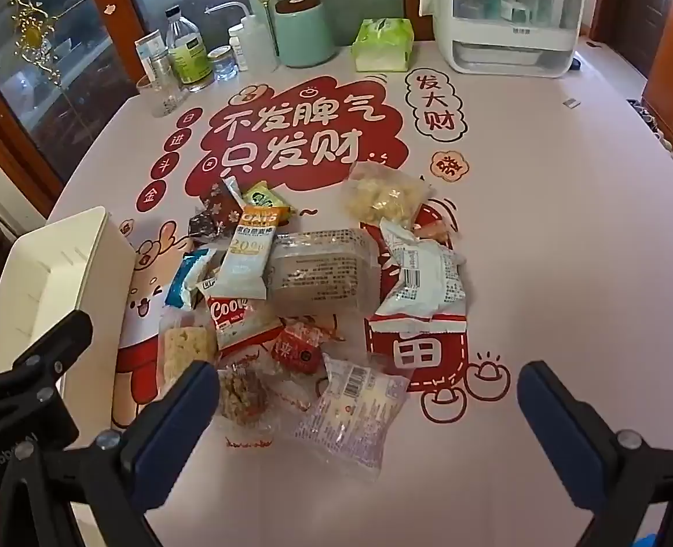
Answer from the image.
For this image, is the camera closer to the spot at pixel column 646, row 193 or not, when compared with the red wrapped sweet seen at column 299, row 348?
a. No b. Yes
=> a. No
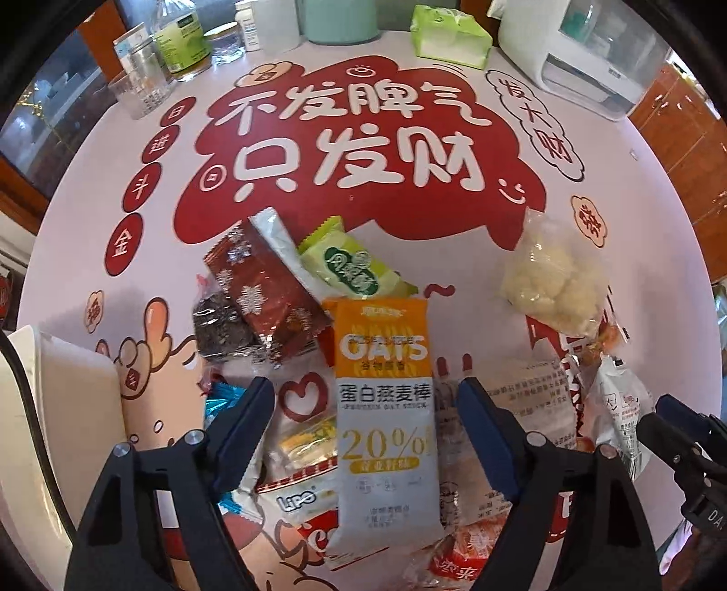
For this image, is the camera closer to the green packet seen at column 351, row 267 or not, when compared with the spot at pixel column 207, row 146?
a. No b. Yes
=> b. Yes
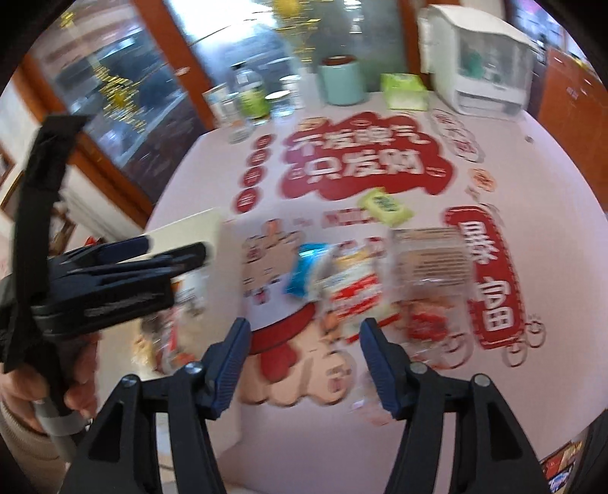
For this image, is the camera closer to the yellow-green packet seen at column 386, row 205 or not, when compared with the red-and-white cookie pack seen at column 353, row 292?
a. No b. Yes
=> a. No
